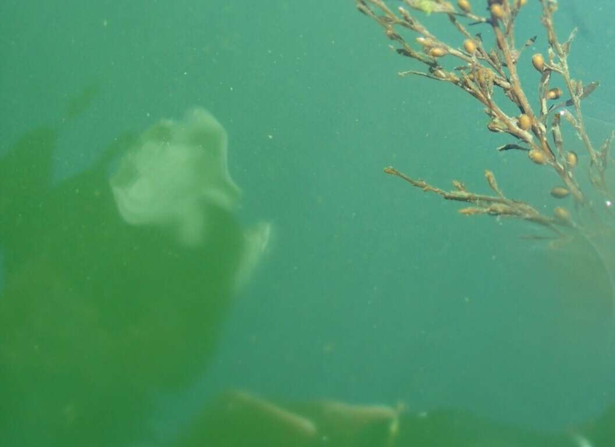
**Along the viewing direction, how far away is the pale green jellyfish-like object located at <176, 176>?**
Close to 81.5 centimetres.

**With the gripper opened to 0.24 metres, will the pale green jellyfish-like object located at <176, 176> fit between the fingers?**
yes

